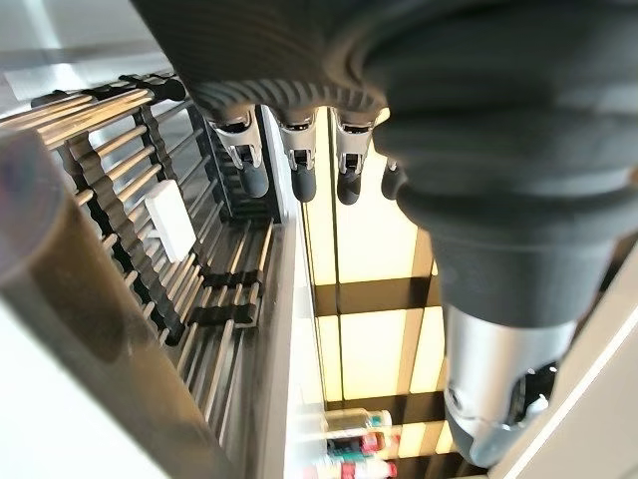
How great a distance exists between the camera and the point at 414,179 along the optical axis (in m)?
0.063

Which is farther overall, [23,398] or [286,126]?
[286,126]

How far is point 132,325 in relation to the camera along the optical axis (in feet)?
0.301

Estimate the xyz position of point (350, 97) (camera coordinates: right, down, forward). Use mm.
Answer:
(7, -46, 90)

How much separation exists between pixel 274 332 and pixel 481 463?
0.284m

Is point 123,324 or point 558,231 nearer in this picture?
point 558,231

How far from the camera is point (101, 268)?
0.080 m

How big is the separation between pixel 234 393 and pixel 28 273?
0.844ft

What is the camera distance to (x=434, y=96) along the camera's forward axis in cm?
5.2

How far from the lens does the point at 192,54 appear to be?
75 mm

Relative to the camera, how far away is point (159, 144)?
28.3 centimetres

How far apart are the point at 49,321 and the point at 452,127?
3.31 inches

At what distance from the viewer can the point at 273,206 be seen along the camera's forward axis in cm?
50.0

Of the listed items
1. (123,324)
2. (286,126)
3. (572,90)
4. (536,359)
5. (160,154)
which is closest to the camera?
(572,90)

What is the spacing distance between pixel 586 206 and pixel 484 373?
0.040m

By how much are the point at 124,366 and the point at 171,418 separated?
0.124ft

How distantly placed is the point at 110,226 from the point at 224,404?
172 mm

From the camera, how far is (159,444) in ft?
0.333

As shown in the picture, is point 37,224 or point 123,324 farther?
point 123,324

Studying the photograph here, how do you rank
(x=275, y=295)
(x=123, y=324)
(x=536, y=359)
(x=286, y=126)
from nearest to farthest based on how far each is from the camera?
1. (x=536, y=359)
2. (x=123, y=324)
3. (x=286, y=126)
4. (x=275, y=295)

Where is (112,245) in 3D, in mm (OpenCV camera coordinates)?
(-148, -9, 218)

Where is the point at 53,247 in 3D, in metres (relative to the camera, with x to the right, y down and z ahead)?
(-0.057, -0.002, 0.065)

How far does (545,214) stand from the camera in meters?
0.050
